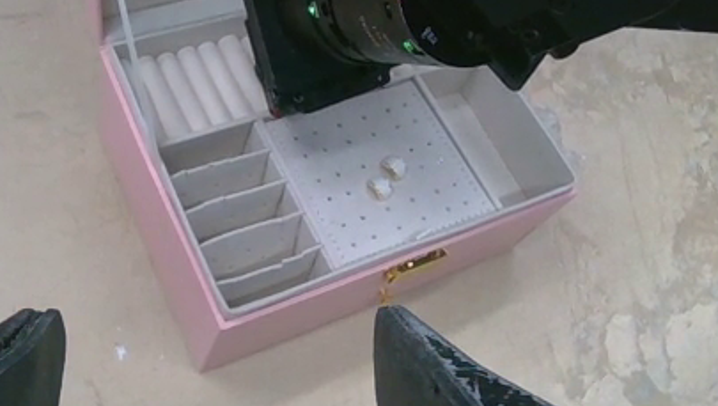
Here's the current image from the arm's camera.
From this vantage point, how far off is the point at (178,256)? The depth is 379 mm.
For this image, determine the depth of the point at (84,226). About 431 mm from the camera.
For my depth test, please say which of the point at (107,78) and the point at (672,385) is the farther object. Looks like the point at (672,385).
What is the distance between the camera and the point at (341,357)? 447 mm, roughly.
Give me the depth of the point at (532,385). It's roughly 480 mm from the lens.
